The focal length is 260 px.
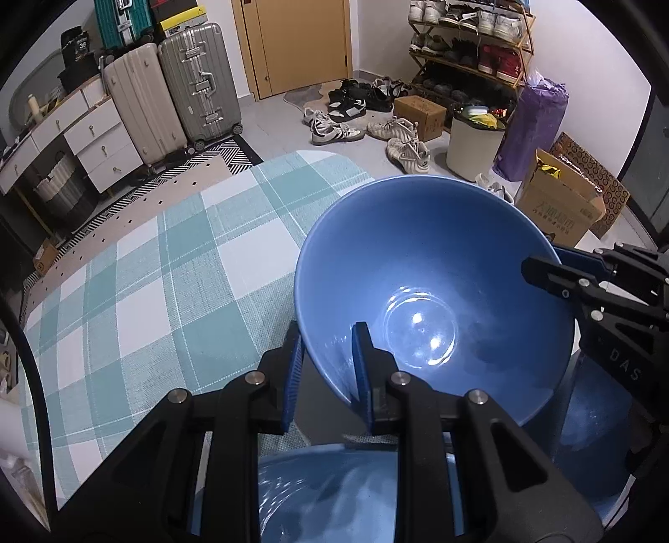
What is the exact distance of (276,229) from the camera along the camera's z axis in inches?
11.41

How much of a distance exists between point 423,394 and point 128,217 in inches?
72.68

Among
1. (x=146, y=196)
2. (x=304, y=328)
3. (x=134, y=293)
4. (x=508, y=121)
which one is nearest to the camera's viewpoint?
(x=304, y=328)

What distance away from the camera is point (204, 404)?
6.9 cm

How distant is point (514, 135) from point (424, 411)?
5.012ft

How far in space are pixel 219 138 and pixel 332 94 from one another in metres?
0.915

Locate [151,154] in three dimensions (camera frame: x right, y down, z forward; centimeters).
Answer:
(-114.4, -68.8, 124.7)

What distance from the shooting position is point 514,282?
0.571 ft

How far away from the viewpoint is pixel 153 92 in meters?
0.973

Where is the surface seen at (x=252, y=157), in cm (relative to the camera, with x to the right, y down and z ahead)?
(-48.9, -66.6, 149.4)

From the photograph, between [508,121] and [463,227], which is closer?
[463,227]

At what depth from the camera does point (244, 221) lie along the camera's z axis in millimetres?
300

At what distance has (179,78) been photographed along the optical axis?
1.006 metres

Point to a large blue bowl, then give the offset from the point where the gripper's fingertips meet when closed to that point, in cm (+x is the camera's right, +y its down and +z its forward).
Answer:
(418, 259), offset (8.0, -3.6, 8.5)

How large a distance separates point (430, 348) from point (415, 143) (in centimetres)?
134.8

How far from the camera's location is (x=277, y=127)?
68.57 inches

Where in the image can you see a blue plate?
(586,439)

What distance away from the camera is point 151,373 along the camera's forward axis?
19.4 centimetres

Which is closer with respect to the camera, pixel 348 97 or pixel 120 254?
pixel 120 254
